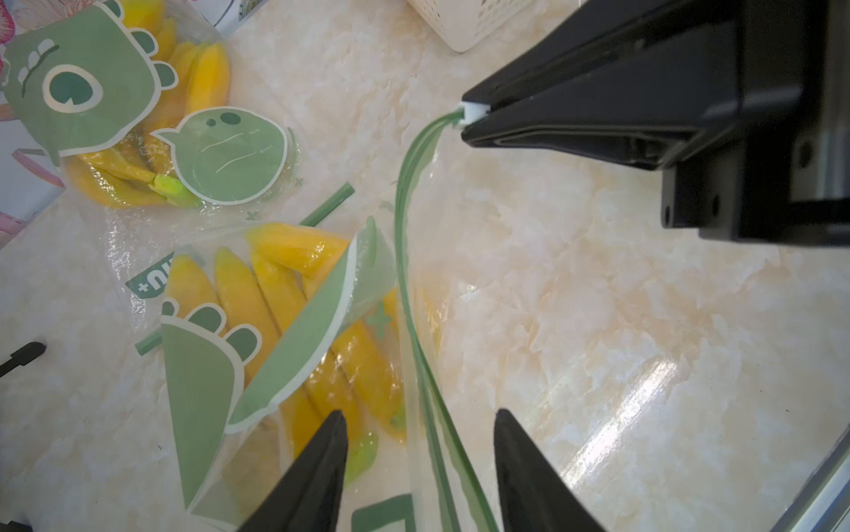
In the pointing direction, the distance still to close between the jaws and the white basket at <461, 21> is 0.282 meters.
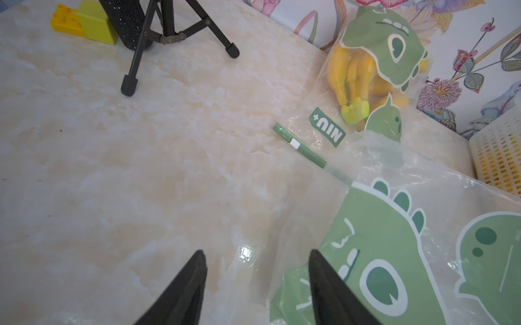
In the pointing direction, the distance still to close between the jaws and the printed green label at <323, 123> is 0.198 meters.
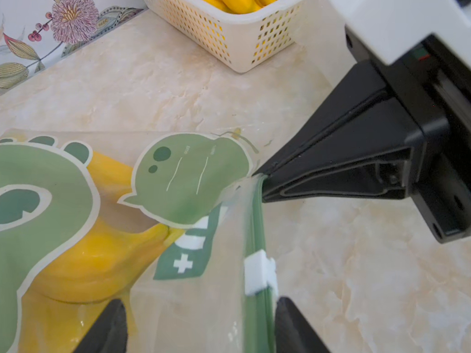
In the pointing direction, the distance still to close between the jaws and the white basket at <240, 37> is 0.320 meters.
